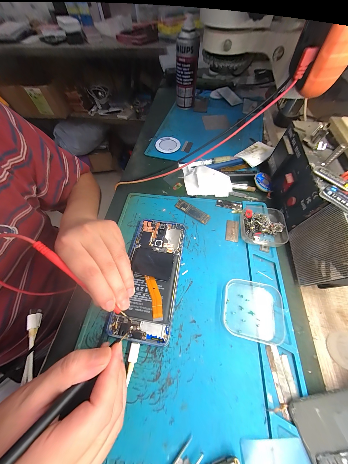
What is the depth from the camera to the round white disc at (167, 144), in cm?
35.5
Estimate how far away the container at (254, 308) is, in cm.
18.8
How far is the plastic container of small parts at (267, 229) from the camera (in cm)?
23.5
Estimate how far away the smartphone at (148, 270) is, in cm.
21.1
